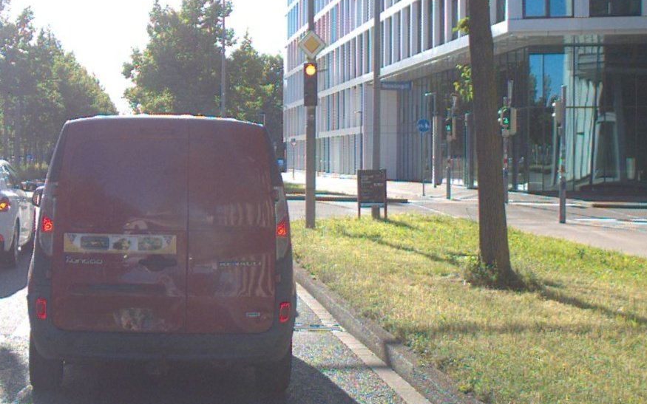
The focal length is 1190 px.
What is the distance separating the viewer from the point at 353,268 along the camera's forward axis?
15291 millimetres

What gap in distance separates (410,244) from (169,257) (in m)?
12.6

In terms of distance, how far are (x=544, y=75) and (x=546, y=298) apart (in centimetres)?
4371

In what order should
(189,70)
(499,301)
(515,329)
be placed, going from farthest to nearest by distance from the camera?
(189,70) > (499,301) > (515,329)

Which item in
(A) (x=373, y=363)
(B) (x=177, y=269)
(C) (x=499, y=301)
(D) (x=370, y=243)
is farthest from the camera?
(D) (x=370, y=243)

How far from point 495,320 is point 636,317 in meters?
1.32

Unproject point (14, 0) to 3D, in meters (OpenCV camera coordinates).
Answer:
(-17.91, -11.18, 67.56)

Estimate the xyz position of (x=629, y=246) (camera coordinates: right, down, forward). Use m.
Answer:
(6.03, 0.82, 24.59)

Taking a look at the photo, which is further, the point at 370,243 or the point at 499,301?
the point at 370,243

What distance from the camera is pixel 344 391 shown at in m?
8.20

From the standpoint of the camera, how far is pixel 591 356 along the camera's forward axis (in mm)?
8817

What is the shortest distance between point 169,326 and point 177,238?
52 cm

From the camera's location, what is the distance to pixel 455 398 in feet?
25.1

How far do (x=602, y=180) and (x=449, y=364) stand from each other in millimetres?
48106

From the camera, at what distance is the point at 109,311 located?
7433 mm

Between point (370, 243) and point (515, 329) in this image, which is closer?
point (515, 329)

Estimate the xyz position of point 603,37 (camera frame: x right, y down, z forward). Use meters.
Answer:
(11.79, -6.69, 52.03)

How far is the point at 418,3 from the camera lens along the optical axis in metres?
68.6

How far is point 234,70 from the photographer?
66.4 m

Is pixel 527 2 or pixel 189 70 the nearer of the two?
pixel 527 2

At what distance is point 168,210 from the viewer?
7.39 m

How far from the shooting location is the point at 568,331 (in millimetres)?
10077

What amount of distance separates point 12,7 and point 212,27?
38.4 ft
